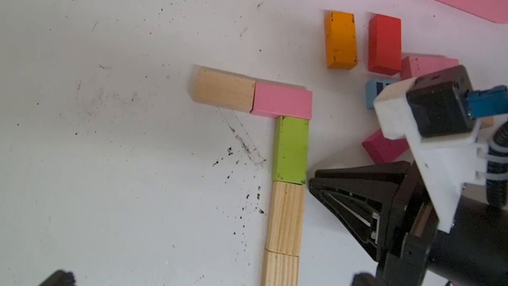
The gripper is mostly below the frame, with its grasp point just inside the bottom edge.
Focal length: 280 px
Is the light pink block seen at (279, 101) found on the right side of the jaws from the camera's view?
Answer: yep
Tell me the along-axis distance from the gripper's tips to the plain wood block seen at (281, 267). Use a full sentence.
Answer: Moving straight along its axis, the tool tip reaches the level of the plain wood block seen at (281, 267) after 11 cm.
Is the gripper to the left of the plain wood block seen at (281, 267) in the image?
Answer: yep
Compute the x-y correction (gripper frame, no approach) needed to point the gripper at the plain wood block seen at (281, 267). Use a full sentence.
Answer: It's 6 cm to the right and 13 cm down in the gripper's frame.
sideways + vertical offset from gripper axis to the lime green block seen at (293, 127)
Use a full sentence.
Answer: Move the gripper 8 cm to the right and 4 cm down.
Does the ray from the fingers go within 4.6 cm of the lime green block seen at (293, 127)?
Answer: nope
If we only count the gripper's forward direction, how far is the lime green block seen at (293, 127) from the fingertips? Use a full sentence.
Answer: The along-axis distance from the fingertips to the lime green block seen at (293, 127) works out to 18 cm.
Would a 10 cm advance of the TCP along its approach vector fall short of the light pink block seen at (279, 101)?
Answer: yep
